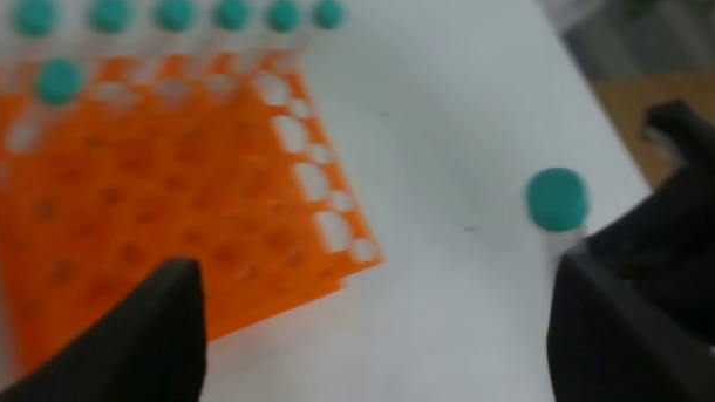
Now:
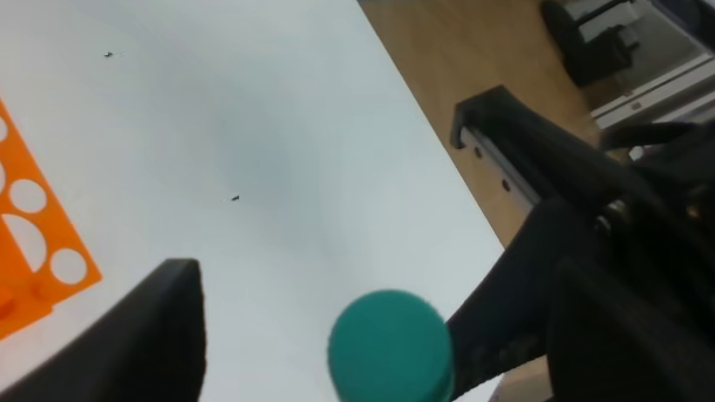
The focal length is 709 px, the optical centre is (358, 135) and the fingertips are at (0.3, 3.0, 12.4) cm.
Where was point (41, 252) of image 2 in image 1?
[348, 238]
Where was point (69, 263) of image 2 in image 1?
[365, 247]
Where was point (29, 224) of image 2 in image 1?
[342, 219]
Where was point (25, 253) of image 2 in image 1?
[332, 243]
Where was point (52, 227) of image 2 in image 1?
[355, 222]
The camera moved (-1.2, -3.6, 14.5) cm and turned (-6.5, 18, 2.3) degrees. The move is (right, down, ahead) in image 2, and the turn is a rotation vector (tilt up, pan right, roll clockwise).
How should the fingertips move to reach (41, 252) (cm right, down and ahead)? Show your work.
Match in image 1: (348, 238)
Lens distortion: small
With the camera's turn undone = (348, 238) rotated by (6.5, -18, -2.3) degrees = (120, 165)
Disparity in y = 165 − 252 = -87 px
Pixels from centre = 165 − 135 = 30 px
Depth = (focal length × move down − pixels from centre × move ahead) / disparity = (709 × (-3.6) − 30 × 14.5) / (-87) = (-2552.4 − 435) / (-87) = -2987.4 / (-87) = 34.3 cm
Right of the camera ≈ -15.1 cm
Down from the camera ≈ 5.6 cm
From the fingertips = (right, down, depth) − fingertips = (-15.1, 5.6, 34.3) − (0.3, 3.0, 12.4) = (-15.4, 2.6, 21.9) cm
Would the fingertips close on that exact spot? no
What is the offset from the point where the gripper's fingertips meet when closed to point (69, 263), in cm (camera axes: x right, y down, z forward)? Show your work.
Match in image 1: (365, 247)
Lens distortion: small
With the camera's turn undone = (365, 247) rotated by (6.5, -18, -2.3) degrees = (140, 173)
Disparity in y = 173 − 263 = -90 px
Pixels from centre = 173 − 135 = 38 px
Depth = (focal length × move down − pixels from centre × move ahead) / disparity = (709 × (-3.6) − 38 × 14.5) / (-90) = (-2552.4 − 551) / (-90) = -3103.4 / (-90) = 34.5 cm
Right of the camera ≈ -13.9 cm
Down from the camera ≈ 6.1 cm
From the fingertips = (right, down, depth) − fingertips = (-13.9, 6.1, 34.5) − (0.3, 3.0, 12.4) = (-14.2, 3.1, 22.1) cm
Would the fingertips close on that exact spot? no
